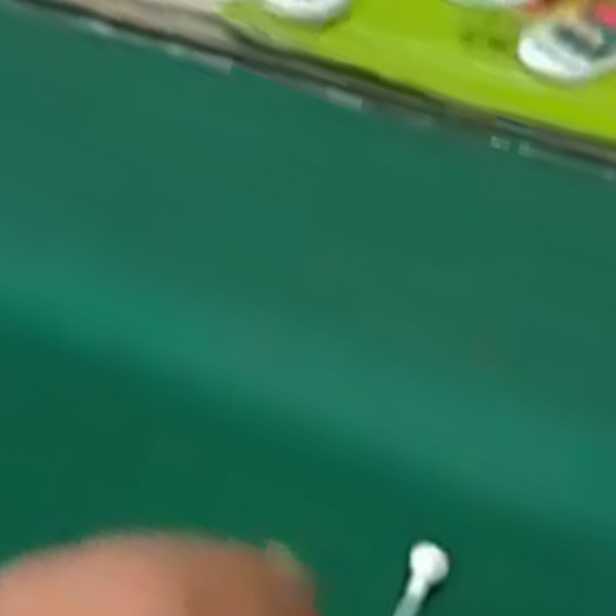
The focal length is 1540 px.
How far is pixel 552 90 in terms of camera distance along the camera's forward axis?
0.814 meters

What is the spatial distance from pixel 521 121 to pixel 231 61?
0.171 metres

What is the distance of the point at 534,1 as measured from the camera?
87.0 centimetres

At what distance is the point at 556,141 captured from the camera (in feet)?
2.596

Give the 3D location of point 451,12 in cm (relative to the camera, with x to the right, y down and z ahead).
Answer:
(8.1, -16.7, 86.5)

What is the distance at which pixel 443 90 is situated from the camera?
82.2cm

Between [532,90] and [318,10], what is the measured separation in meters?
0.137

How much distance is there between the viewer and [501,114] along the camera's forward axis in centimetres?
80.8

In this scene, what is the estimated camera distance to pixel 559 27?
83.9cm

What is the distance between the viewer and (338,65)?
84.1 centimetres

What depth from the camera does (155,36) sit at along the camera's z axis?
0.888m

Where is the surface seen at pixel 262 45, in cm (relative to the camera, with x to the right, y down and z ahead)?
(-2.5, -14.6, 85.5)

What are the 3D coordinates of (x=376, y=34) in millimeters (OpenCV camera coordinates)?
(38, -153, 857)

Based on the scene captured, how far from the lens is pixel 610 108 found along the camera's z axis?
799 millimetres
